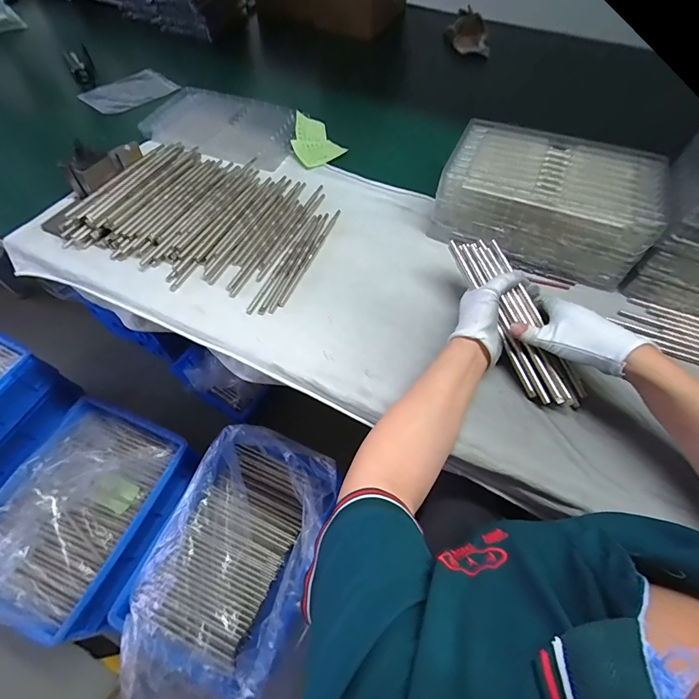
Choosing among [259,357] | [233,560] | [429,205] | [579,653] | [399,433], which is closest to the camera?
[579,653]

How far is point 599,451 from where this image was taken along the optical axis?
1.332 ft

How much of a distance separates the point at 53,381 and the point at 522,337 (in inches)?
41.29

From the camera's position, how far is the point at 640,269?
1.630 feet

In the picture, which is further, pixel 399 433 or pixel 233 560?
pixel 233 560

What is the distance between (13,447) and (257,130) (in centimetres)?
93.5

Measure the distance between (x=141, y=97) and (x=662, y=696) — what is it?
1.095 meters

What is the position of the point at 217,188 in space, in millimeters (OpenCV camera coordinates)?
(-215, -262, 619)

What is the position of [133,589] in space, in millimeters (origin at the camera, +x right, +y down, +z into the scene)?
(-393, 436, 690)

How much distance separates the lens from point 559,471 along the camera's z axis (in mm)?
400

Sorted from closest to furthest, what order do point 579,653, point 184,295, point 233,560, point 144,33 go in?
point 579,653 → point 184,295 → point 233,560 → point 144,33

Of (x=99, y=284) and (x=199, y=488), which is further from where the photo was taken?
(x=199, y=488)

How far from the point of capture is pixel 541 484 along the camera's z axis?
0.393 meters

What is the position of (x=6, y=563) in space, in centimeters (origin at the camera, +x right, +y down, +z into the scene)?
(-64.0, 39.8, 70.7)

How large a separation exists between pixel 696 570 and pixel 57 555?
972 millimetres

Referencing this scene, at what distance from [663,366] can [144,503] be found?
2.976 ft

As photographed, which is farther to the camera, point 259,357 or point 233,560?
point 233,560

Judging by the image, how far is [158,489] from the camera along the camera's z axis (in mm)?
813

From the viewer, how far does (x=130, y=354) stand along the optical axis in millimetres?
1492

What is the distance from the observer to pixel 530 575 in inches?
9.11

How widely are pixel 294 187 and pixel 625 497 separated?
631 millimetres

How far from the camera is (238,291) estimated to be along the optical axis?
526 millimetres

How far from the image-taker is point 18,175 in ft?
3.927
